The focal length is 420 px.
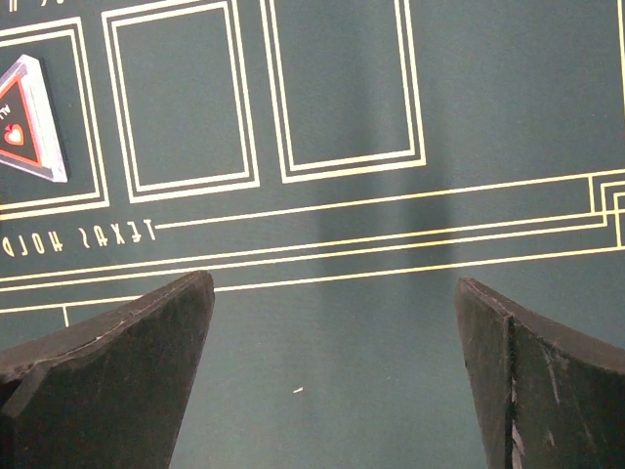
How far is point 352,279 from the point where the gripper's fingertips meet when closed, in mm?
83

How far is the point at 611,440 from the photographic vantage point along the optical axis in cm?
5.7

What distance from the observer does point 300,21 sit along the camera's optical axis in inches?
8.80

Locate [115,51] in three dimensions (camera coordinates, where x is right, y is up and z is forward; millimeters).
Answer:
(-110, 103, 244)

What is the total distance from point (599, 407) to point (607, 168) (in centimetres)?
18.9

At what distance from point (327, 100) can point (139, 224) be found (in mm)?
130

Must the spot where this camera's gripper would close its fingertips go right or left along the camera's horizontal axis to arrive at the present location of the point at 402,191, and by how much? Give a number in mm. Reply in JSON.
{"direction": "right", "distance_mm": 42}

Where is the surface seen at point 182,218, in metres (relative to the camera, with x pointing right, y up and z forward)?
(-0.074, 0.009, 0.246)

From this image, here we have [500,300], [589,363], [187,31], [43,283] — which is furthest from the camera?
[43,283]

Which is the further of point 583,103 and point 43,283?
point 43,283

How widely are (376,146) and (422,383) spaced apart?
13.3 cm

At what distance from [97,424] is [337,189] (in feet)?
0.540

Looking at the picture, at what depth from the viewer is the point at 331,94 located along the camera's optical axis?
8.82 inches

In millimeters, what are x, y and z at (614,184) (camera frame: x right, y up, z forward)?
(155, 26, 201)

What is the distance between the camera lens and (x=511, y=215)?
0.212 meters

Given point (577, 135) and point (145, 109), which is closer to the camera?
point (577, 135)

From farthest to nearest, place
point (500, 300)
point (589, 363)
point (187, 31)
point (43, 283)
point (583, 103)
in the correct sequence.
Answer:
point (43, 283) > point (187, 31) > point (583, 103) > point (500, 300) > point (589, 363)

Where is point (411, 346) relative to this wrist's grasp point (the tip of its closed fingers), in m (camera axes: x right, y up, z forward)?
(0.048, -0.045, 0.079)

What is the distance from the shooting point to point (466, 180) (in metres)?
0.215

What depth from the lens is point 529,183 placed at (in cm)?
20.9

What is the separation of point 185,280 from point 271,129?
0.122 metres

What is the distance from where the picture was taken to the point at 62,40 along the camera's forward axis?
0.820ft

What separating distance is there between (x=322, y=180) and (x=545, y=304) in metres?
0.137

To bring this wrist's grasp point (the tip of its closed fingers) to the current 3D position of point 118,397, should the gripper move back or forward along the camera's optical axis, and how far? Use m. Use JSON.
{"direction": "back", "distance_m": 0.055}

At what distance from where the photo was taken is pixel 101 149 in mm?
252

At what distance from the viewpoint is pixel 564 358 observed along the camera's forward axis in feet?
0.232

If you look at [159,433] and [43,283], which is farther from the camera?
[43,283]
